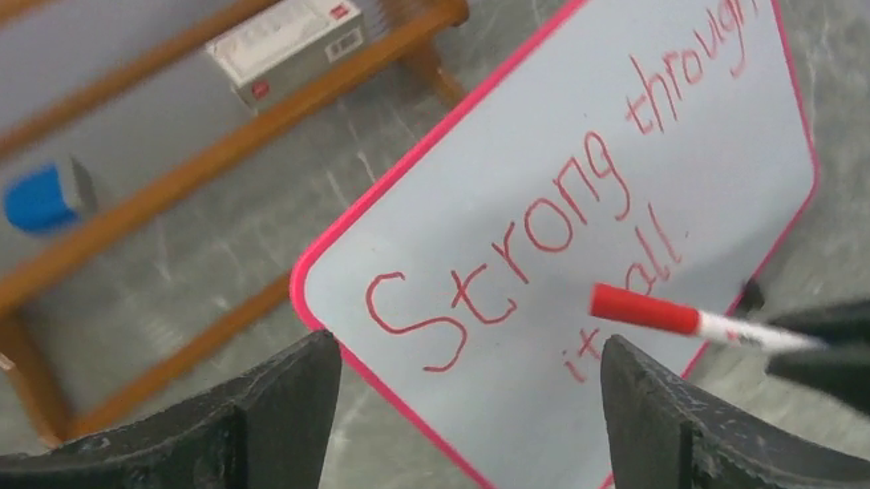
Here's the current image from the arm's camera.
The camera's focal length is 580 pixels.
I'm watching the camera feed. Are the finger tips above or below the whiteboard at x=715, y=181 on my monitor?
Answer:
In the picture, the finger tips are below the whiteboard at x=715, y=181.
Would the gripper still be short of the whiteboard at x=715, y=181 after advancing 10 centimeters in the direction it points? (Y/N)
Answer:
Y
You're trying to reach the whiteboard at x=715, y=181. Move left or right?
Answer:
Relative to the end effector, the whiteboard at x=715, y=181 falls on the right.
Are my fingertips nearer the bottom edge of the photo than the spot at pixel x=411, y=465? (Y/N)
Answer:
N.
